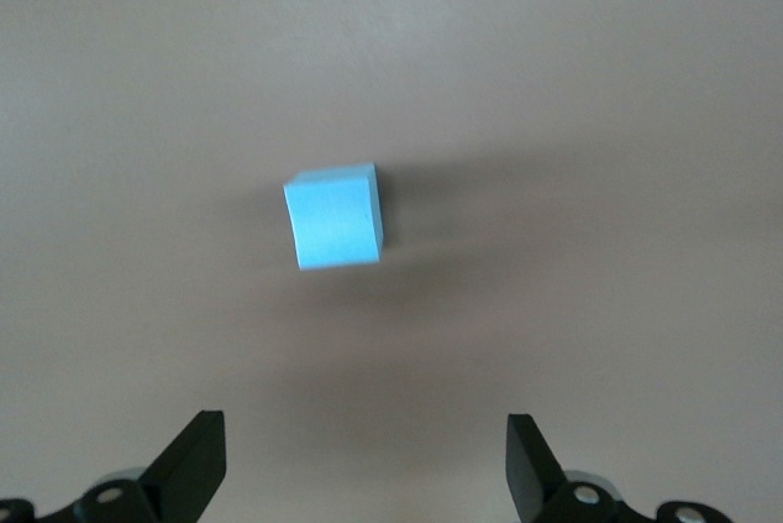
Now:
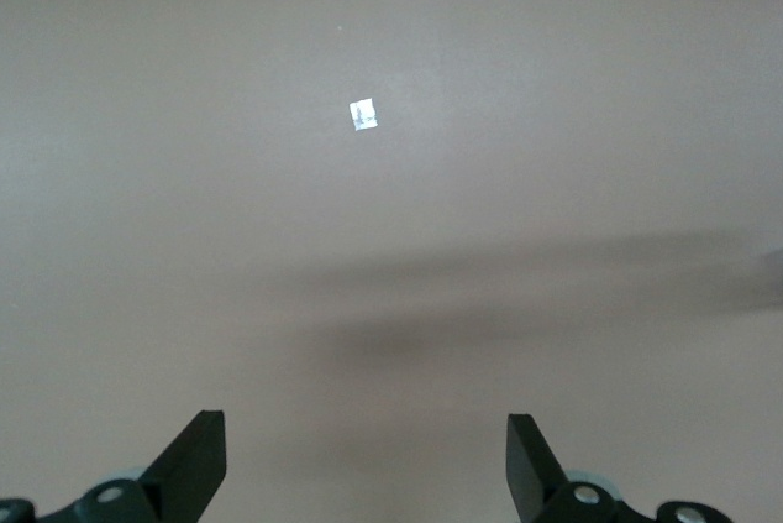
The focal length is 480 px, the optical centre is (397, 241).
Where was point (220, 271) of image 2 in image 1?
[144, 217]
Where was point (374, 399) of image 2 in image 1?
[369, 365]
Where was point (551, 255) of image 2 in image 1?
[600, 163]
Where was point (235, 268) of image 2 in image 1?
[163, 212]
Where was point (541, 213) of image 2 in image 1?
[587, 103]
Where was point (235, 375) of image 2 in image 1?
[187, 347]
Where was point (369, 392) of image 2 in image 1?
[362, 357]
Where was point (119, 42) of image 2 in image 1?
out of view
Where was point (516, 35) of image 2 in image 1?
out of view
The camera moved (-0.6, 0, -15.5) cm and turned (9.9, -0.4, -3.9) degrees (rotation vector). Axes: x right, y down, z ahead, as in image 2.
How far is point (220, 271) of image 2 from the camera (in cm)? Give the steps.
In image 1: (144, 217)
Lens distortion: small
With the camera's turn undone = (144, 217) rotated by (-9.9, 0.4, 3.9) degrees = (147, 283)
Parallax in x = 147 - 220 = -73 px
Pixels from centre = 147 - 397 = -250 px
Depth = (focal length * move right - pixels from centre * move ahead) / parallax = (480 * (-0.6) - (-250) * (-15.5)) / (-73) = (-288 - 3875) / (-73) = -4163 / (-73) = 57.0 cm
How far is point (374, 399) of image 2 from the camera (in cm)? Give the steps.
In image 1: (369, 365)
Lens distortion: small
With the camera's turn undone = (369, 365) rotated by (-9.9, 0.4, 3.9) degrees = (359, 456)
Parallax in y = 456 - 399 = 57 px
Pixels from centre = 456 - 241 = 215 px
Depth = (focal length * move down - pixels from centre * move ahead) / parallax = (480 * 0 - 215 * (-15.5)) / 57 = (0 - (-3332.5)) / 57 = 3332.5 / 57 = 58.5 cm
